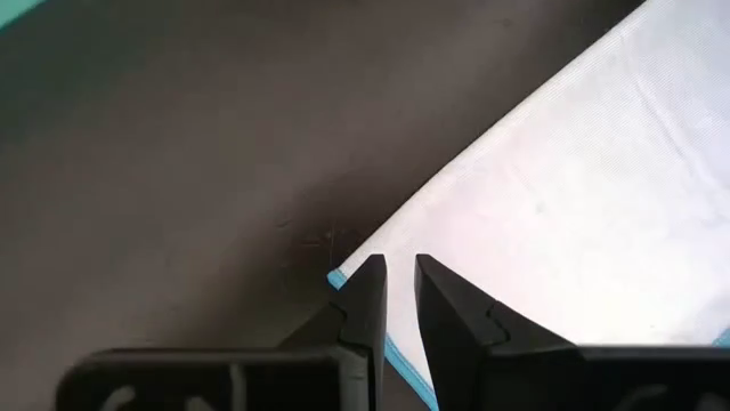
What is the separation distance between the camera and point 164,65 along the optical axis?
0.173 metres

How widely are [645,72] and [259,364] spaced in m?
0.254

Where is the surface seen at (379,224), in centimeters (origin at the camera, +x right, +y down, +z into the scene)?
(0.6, 0.8, 18.5)

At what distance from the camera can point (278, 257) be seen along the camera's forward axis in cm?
17.9

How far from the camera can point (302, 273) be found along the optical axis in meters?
0.181

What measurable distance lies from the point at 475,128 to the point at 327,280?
0.108 m

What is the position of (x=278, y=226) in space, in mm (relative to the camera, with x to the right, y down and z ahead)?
(-43, 9, 179)

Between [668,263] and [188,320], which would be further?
[668,263]

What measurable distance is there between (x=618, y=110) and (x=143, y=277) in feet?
0.856

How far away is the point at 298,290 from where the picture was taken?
180 mm

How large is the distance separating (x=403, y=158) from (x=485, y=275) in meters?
0.074

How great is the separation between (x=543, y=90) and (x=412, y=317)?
5.46 inches

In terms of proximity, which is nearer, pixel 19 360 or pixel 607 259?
pixel 19 360

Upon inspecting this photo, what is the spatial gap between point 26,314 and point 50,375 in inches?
1.17

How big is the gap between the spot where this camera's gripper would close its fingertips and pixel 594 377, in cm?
7.5

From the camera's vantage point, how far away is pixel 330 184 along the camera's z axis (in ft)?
0.598

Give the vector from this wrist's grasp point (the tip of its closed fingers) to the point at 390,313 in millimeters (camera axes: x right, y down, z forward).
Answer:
(1, 33, 76)

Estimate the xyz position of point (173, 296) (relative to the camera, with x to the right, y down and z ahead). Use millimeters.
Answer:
(-92, 41, 173)

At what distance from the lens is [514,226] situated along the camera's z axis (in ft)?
0.637

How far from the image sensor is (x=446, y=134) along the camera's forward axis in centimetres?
19.0

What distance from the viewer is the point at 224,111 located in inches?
6.94

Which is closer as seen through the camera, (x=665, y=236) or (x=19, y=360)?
(x=19, y=360)

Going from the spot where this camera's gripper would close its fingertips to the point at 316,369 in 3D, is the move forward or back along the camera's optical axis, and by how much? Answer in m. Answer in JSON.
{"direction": "back", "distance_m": 0.074}

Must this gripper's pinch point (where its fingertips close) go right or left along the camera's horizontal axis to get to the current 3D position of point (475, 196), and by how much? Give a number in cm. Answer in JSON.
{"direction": "right", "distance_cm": 4.5}

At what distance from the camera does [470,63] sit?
0.191 meters
